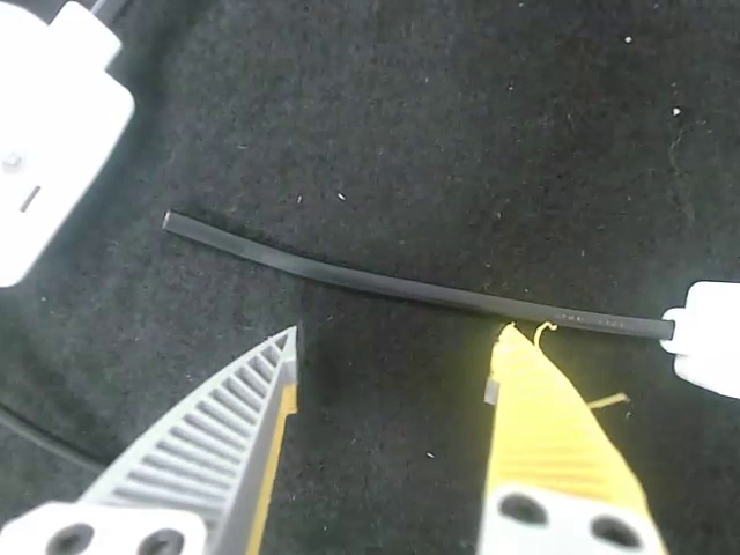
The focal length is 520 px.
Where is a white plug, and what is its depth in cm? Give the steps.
Location: (708, 341)
Endpoints: (700, 281), (700, 386)
Apparent size = 386 − 281 = 105 px
True size ≈ 2.8 cm
Distance from the camera = focal length × true size ÷ apparent size = 520 × 2.8 ÷ 105 = 13.9 cm
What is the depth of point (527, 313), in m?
0.140
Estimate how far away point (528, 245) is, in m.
0.141
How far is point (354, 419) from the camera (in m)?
0.140
